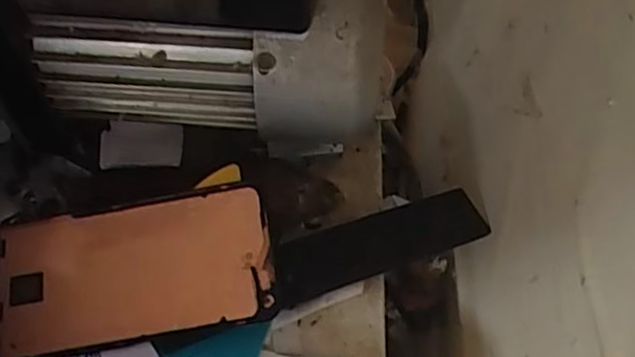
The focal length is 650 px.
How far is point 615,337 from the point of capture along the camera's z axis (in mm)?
222

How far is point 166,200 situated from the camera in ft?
1.11

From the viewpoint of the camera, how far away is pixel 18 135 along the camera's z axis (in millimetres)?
342

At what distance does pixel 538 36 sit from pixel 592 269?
0.13m

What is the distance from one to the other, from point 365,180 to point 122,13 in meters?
0.17

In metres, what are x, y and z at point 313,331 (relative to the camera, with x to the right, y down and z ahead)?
(-0.002, 0.080, 0.338)

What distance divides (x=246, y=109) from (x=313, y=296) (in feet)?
0.35

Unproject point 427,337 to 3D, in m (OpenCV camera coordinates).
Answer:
(0.075, 0.109, 0.445)

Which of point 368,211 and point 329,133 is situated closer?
point 329,133

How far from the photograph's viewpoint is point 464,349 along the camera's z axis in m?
0.40

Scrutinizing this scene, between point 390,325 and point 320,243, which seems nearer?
point 320,243

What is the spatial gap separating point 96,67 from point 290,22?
0.322ft

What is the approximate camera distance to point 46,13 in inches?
11.24

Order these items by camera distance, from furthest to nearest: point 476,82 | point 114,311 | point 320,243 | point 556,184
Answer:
point 476,82, point 320,243, point 114,311, point 556,184

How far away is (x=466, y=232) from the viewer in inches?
14.27

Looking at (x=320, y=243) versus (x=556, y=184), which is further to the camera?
(x=320, y=243)

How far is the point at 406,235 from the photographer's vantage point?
358mm

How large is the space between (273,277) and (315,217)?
0.184 ft

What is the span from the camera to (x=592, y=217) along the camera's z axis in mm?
247

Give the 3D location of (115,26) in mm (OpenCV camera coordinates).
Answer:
(-91, -69, 291)

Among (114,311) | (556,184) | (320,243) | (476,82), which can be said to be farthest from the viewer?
(476,82)

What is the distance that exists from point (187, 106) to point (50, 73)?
0.215ft

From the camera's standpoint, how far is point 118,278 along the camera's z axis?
0.32 meters
